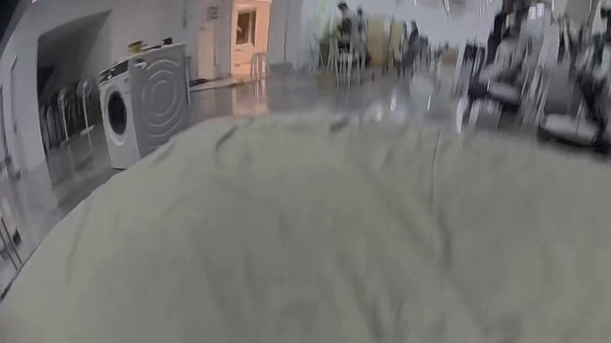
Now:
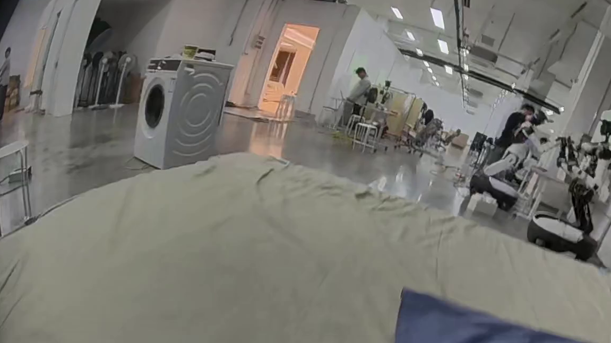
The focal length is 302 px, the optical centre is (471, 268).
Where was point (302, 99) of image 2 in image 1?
[274, 52]
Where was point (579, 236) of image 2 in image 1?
[593, 135]
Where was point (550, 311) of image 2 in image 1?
[579, 222]
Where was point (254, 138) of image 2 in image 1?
[235, 104]
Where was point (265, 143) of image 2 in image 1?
[248, 106]
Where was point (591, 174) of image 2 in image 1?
[597, 65]
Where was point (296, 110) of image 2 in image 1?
[271, 64]
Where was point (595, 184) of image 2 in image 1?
[603, 76]
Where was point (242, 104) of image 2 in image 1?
[215, 76]
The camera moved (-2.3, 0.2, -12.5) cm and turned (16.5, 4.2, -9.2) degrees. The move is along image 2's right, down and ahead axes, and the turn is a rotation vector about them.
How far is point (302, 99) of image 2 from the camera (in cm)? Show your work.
Same point in image 1: (274, 52)
Lens distortion: too large to triangulate
Depth by eye ≈ 542.5 cm
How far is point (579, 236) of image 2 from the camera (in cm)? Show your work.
Same point in image 1: (593, 135)
Lens distortion: too large to triangulate
Depth by eye ≈ 286.3 cm
